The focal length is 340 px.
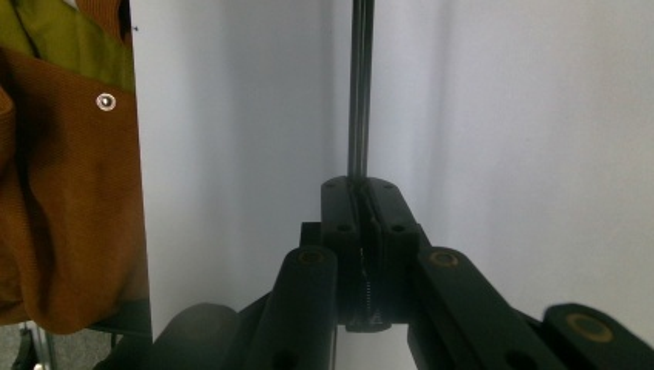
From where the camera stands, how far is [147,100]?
0.158m

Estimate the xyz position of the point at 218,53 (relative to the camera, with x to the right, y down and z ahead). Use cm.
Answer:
(-4.9, -6.0, 15.1)

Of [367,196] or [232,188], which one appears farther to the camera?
[232,188]

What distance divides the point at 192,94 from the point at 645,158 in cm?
19.8

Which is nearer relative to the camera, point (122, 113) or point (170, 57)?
point (170, 57)

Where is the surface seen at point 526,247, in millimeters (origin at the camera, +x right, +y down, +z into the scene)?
(91, 28, 150)

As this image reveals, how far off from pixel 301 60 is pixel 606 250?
15.8cm

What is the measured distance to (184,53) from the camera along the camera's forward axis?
0.152 m

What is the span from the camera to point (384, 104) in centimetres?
14.7

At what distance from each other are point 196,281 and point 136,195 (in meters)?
0.091

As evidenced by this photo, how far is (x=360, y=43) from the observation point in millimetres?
97

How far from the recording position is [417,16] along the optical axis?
0.457ft

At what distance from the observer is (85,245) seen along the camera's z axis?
22.1cm

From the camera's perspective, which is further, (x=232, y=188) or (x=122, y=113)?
(x=122, y=113)

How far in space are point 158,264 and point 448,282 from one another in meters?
0.155

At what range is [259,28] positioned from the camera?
147 millimetres

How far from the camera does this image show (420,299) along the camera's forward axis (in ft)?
0.235

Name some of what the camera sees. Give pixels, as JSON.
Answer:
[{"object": "handle", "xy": [358, 93]}]
